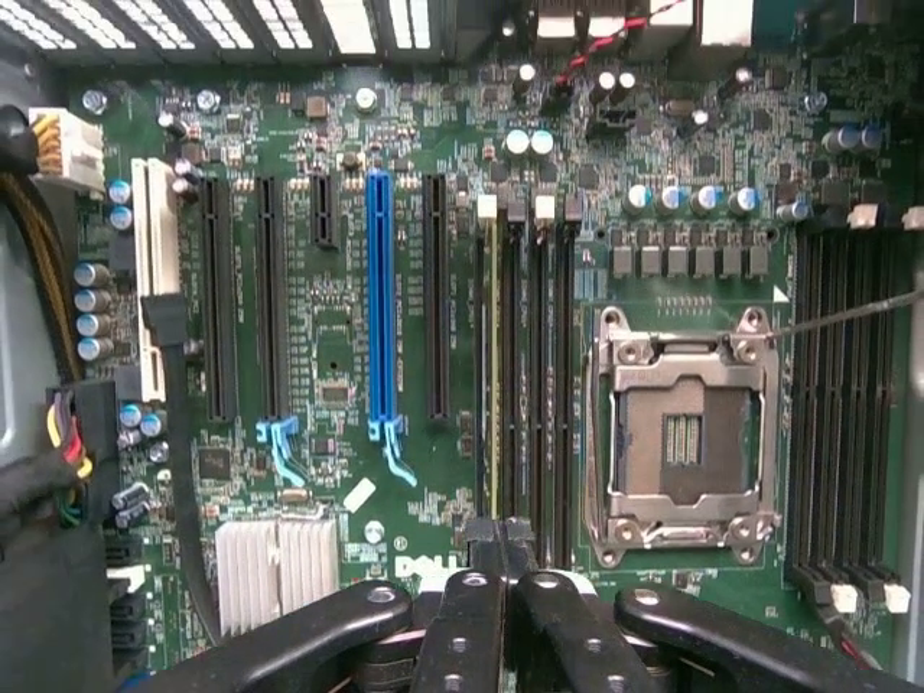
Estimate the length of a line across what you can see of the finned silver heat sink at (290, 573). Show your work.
Physical size ≈ 4.6 cm
Opposite edges: (219, 578), (339, 571)
Size in pixels = √((339 − 219)² + (578 − 571)²) = 120 px
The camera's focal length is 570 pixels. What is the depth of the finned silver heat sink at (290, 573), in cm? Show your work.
Depth = focal length × physical size ÷ size in pixels = 570 × 4.6 ÷ 120 = 21.9 cm
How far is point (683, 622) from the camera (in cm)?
9.1
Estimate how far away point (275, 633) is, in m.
0.09
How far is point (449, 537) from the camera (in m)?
0.23
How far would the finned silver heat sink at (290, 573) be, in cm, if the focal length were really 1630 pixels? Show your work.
Depth = focal length × physical size ÷ size in pixels = 1630 × 4.6 ÷ 120 = 62.5 cm
